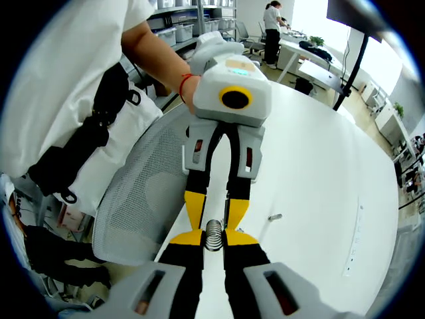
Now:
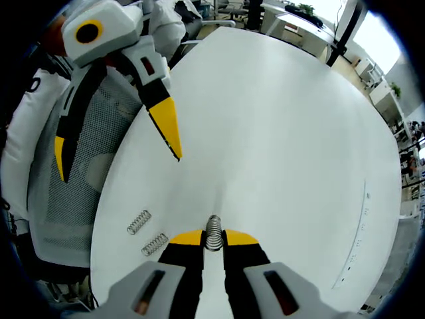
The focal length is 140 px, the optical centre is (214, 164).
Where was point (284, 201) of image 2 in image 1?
[307, 207]
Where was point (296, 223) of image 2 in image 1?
[314, 220]
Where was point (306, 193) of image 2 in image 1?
[319, 203]
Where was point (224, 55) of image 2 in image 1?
hidden
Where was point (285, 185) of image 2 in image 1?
[307, 198]
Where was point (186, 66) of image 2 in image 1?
hidden
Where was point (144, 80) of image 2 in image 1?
moved
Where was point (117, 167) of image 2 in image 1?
hidden
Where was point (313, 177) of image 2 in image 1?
[322, 193]
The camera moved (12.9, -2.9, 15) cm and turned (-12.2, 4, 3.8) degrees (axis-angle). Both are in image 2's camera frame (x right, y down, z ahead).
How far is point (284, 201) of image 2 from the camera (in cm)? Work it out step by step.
In image 1: (307, 207)
Lens distortion: too large to triangulate
Depth ≈ 20.0 cm
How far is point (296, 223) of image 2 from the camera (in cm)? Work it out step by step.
In image 1: (314, 220)
Lens distortion: too large to triangulate
Depth ≈ 19.1 cm
